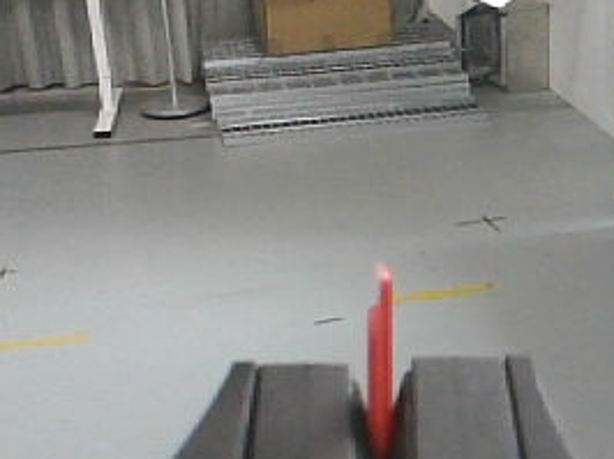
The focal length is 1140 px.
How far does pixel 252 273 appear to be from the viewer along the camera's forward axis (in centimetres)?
284.4

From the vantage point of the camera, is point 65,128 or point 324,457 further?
point 65,128

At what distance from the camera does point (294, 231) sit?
3.083 m

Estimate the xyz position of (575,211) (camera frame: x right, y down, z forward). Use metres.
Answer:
(0.738, -0.050, 3.085)

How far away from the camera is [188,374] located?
2366 millimetres

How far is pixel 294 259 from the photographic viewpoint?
290.5cm

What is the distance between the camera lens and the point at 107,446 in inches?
84.13

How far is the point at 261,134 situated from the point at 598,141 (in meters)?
1.157

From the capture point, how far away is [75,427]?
2.210m

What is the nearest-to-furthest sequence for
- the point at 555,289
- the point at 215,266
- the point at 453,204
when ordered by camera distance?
the point at 555,289 < the point at 215,266 < the point at 453,204

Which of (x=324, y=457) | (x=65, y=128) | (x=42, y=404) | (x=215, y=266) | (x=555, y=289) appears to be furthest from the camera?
(x=65, y=128)

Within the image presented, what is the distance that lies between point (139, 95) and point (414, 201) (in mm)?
1752

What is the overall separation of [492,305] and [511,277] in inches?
6.18

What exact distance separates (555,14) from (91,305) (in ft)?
7.489

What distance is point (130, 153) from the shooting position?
3.871m

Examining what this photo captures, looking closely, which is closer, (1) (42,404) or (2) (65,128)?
(1) (42,404)

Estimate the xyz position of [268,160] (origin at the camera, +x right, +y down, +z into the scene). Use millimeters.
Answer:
(-124, -227, 3714)

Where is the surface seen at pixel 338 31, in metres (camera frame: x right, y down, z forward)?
(0.116, -0.744, 4.215)

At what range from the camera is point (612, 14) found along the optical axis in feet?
11.731

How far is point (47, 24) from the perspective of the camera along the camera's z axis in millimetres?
4602

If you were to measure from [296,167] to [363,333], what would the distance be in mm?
1249

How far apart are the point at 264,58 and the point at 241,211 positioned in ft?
3.658
